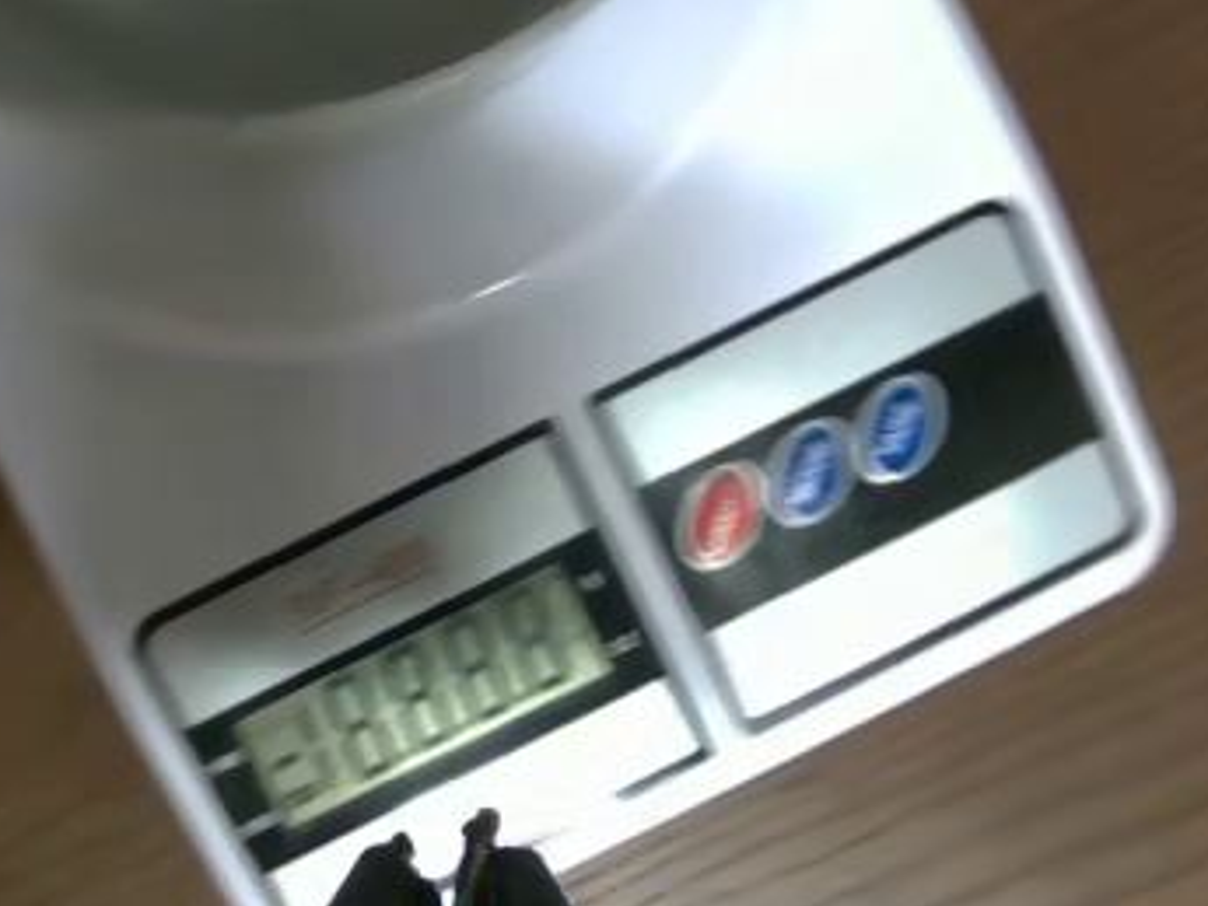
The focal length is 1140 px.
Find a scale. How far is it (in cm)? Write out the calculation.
Location: (383, 358)
Edge pixels: (21, 516), (974, 43)
Size in the image = √((974 - 21)² + (516 - 43)²) = 1064 px
Real size ≈ 15.2 cm
Distance from the camera = focal length × real size / size in the image = 1140 × 15.2 / 1064 = 16.3 cm
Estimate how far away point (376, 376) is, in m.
0.160
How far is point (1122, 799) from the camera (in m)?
0.183
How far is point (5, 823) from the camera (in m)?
0.181
